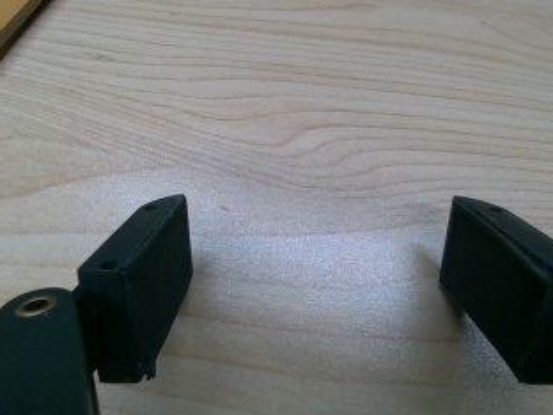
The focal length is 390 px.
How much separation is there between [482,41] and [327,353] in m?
0.132

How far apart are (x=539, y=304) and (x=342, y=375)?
0.048 meters

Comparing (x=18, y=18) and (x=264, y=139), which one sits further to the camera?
(x=18, y=18)

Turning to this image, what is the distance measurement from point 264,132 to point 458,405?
94 mm

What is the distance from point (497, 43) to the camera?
5.78 inches

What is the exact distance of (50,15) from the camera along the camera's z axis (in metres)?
0.158

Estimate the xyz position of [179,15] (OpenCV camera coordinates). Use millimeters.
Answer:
(-39, -78, 157)

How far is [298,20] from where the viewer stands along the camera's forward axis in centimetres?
15.5

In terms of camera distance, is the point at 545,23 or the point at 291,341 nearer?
the point at 291,341

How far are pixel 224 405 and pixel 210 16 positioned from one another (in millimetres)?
141

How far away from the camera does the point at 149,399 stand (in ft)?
0.299

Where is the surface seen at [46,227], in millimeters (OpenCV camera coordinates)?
(-66, 6, 113)

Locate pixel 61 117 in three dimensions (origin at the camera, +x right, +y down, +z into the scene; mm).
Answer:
(-73, -30, 132)

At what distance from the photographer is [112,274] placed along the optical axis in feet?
0.203

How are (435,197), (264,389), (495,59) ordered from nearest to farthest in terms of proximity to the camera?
(264,389) → (435,197) → (495,59)

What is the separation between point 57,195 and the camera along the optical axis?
0.118 meters

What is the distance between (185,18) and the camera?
0.512 ft

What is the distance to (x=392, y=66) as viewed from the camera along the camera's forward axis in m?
0.141

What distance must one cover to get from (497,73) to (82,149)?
0.148 meters

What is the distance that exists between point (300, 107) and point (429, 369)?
0.089 metres

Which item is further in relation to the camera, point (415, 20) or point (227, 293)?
point (415, 20)

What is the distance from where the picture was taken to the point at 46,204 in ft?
0.383

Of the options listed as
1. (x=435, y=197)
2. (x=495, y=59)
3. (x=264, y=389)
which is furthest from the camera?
(x=495, y=59)
